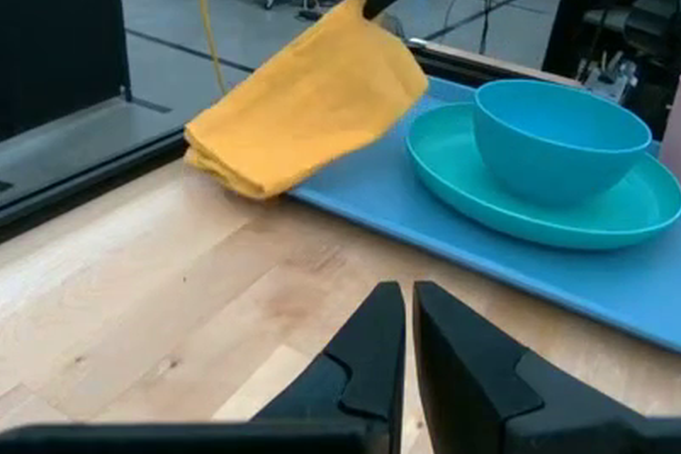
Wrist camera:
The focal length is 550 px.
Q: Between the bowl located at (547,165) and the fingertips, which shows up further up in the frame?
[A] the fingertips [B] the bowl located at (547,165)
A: B
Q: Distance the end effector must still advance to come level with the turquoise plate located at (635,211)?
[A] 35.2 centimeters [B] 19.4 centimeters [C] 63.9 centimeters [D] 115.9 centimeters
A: A
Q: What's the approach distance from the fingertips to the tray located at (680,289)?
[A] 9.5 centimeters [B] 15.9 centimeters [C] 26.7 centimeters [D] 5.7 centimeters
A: C
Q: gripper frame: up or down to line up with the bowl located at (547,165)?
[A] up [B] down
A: B
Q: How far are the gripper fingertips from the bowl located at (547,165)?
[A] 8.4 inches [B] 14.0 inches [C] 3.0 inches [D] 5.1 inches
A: B
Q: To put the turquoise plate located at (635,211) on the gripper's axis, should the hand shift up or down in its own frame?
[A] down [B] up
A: A
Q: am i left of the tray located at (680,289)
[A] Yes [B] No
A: A
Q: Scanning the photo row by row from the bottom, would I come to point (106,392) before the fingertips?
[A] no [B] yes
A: B
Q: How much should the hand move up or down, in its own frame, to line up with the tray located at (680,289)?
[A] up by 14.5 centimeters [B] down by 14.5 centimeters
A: B
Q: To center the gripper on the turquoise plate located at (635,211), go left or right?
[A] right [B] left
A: A
